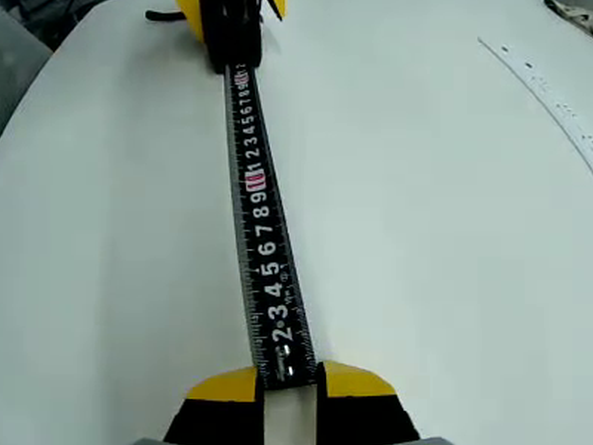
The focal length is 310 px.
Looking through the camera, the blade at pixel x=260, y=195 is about 6.0 in away.
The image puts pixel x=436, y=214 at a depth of 6.4 in.
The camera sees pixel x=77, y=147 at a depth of 8.1 in.
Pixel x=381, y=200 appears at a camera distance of 6.6 in.
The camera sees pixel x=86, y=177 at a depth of 7.4 in.
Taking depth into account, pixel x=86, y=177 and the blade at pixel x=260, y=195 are 5.4 in apart.
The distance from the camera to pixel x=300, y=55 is 9.6 in.
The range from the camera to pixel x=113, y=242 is 6.3 in.
